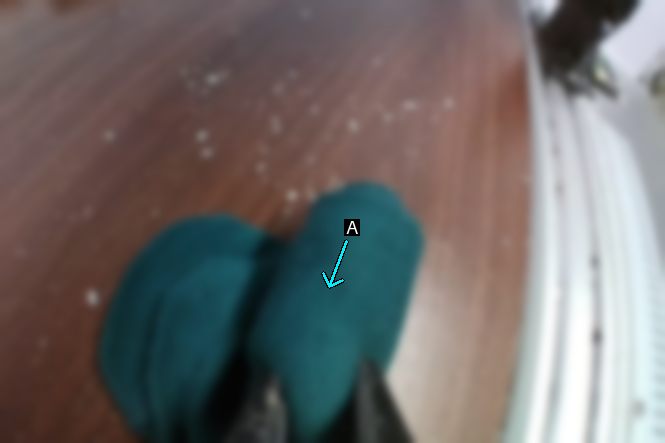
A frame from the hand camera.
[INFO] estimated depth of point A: 87 mm
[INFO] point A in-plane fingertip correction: Right 2 mm / up 28 mm
